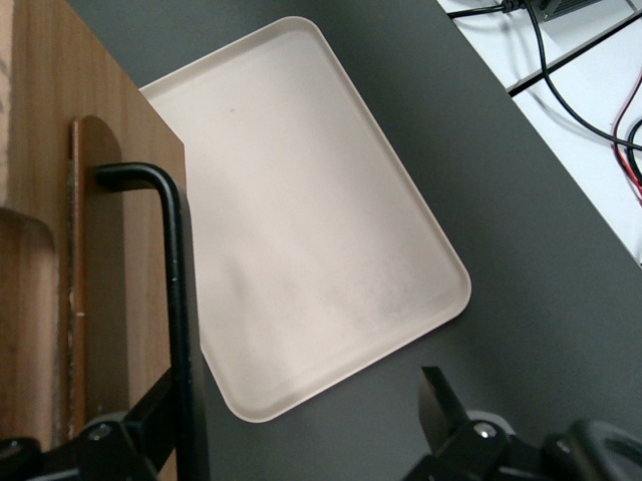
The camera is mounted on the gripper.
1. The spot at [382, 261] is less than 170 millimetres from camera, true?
No.
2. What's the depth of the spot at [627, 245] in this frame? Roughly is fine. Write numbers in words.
Three hundred ninety-seven millimetres.
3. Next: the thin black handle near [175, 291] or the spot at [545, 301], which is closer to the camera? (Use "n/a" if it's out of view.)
The thin black handle near [175, 291].
